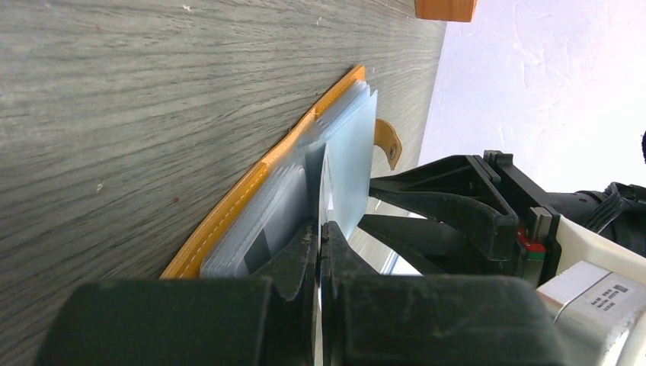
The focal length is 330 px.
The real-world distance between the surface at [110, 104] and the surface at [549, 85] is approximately 606 millimetres.
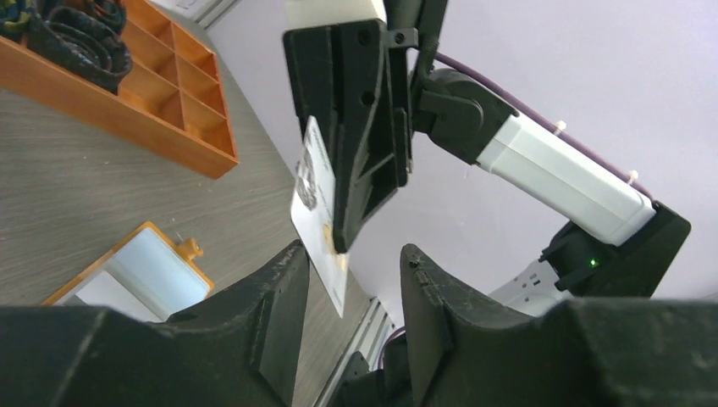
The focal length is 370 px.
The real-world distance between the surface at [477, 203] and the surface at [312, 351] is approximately 427 millimetres.
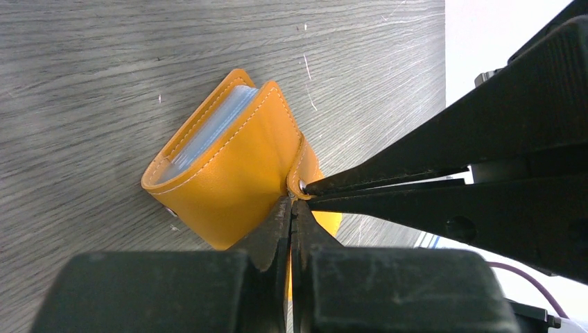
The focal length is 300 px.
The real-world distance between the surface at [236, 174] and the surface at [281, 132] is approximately 32 millimetres.
